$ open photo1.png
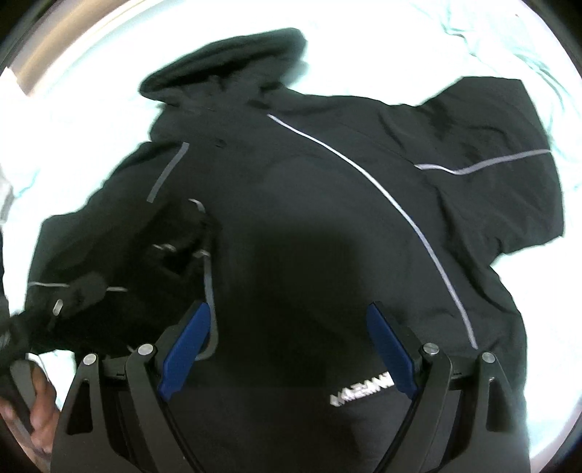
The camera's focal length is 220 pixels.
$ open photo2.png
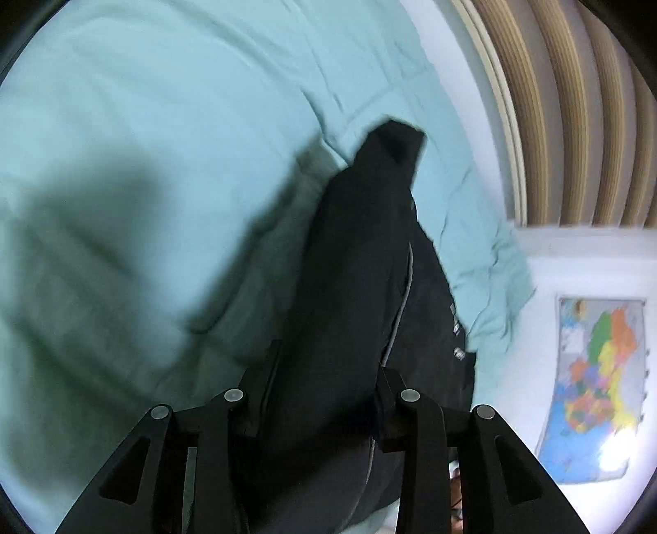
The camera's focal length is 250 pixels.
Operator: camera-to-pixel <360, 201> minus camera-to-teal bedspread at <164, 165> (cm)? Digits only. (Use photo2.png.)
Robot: 4.4
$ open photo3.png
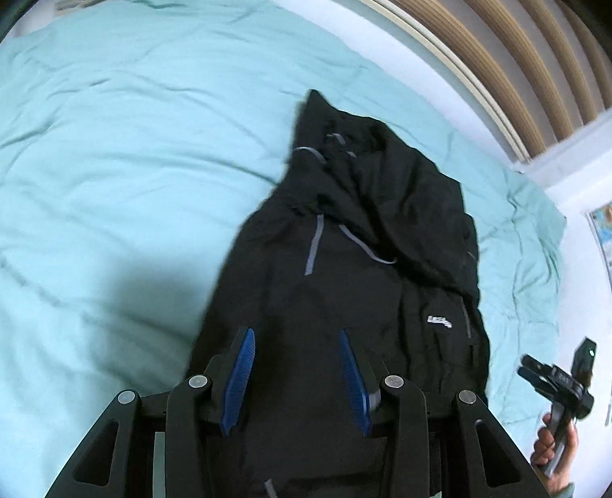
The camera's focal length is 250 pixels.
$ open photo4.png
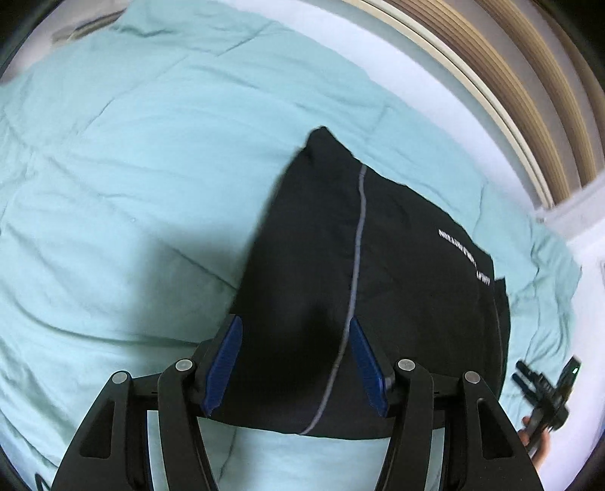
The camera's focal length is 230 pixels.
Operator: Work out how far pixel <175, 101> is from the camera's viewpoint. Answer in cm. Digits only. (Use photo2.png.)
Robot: 8.3
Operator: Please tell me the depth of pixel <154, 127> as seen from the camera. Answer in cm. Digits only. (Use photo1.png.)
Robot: 28.9
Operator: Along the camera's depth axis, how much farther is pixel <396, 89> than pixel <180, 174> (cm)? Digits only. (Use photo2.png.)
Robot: 26.3
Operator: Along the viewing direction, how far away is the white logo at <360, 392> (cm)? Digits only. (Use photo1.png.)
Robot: 14.8
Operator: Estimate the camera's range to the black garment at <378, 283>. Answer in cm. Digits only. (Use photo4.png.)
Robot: 21.0
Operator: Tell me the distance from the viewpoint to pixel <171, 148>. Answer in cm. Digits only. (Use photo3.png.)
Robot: 23.2
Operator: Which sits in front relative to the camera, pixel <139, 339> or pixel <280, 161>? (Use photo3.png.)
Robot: pixel <139, 339>
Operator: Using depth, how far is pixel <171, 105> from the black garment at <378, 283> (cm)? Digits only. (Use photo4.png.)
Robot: 32.1
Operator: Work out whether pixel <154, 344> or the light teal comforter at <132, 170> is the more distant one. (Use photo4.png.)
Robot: light teal comforter at <132, 170>
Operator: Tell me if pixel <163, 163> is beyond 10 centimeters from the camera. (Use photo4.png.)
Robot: Yep.
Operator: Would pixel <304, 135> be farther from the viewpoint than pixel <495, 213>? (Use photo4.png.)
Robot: Nope.
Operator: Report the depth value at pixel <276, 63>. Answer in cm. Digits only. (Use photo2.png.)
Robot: 13.8
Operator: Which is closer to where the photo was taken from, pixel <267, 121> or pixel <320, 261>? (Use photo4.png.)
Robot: pixel <320, 261>
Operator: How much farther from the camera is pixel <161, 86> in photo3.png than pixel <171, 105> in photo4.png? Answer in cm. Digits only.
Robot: 3.6
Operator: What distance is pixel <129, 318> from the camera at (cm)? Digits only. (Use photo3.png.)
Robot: 15.3
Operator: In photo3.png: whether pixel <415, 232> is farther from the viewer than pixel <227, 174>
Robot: Yep.
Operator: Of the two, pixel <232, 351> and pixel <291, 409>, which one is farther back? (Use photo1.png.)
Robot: pixel <232, 351>
